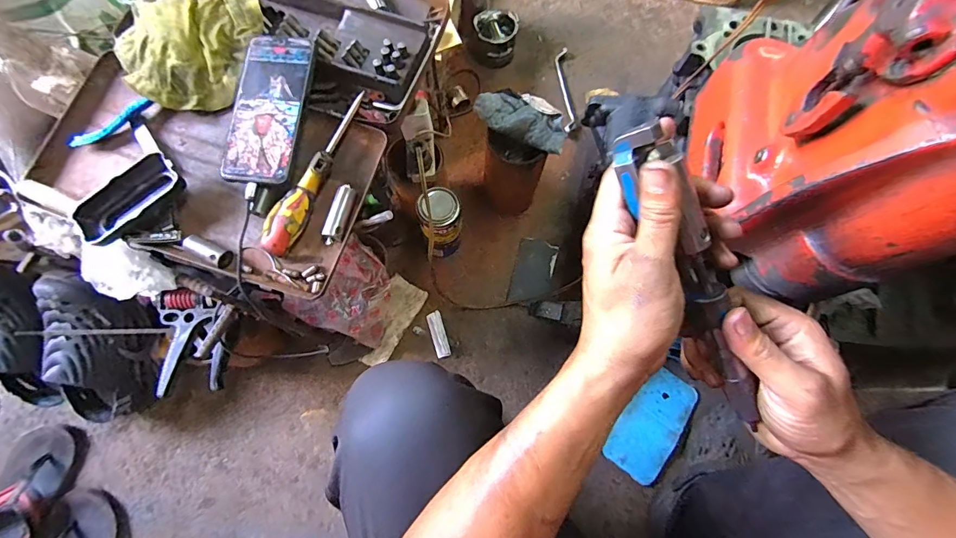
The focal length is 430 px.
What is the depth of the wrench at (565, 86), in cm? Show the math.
Edge pixels: (561, 50), (572, 131)
Physical span parallel to the image plane ≈ 18.1 cm
Span in pixels = √((572 - 561)² + (131 - 50)²) = 82 px
Distance = focal length · physical span / span in pixels = 430 · 18.1 / 82 = 94.9 cm
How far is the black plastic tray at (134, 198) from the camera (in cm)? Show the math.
Edge pixels: (82, 235), (176, 171)
Physical span parallel to the image plane ≈ 11.9 cm
Span in pixels = √((176 - 82)² + (235 - 171)²) = 114 px
Distance = focal length · physical span / span in pixels = 430 · 11.9 / 114 = 44.9 cm
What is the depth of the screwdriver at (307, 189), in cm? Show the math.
Edge pixels: (365, 94), (262, 248)
Physical span parallel to the image plane ≈ 20.0 cm
Span in pixels = √((365 - 262)² + (248 - 94)²) = 185 px
Distance = focal length · physical span / span in pixels = 430 · 20.0 / 185 = 46.5 cm
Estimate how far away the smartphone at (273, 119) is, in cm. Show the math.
Edge pixels: (286, 36), (252, 183)
Physical span parallel to the image plane ≈ 16.2 cm
Span in pixels = √((286 - 252)² + (183 - 36)²) = 151 px
Distance = focal length · physical span / span in pixels = 430 · 16.2 / 151 = 46.1 cm
